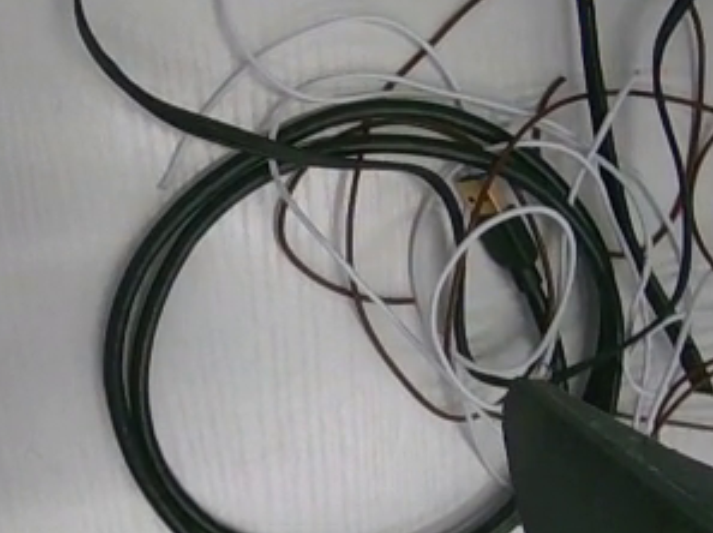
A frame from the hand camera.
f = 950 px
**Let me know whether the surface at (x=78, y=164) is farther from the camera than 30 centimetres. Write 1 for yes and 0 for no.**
0

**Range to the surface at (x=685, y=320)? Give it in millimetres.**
Depth: 320 millimetres.

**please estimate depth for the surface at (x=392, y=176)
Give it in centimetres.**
I'd say 28.3 centimetres.

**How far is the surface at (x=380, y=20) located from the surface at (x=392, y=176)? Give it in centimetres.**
It comes to 4.5 centimetres.

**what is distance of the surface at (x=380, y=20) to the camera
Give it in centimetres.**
27.4 centimetres.

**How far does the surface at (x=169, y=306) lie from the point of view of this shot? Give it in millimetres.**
Roughly 266 millimetres.

